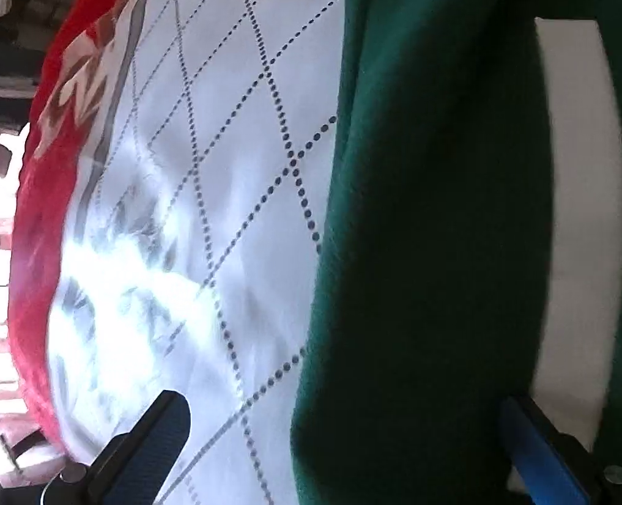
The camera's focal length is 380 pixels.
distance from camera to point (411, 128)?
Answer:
4.3 in.
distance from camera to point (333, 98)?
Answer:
6.6 in.
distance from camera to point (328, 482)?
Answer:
4.0 in.
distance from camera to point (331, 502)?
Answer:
4.0 in.
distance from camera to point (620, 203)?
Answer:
3.5 in.
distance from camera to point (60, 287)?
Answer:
12.7 in.
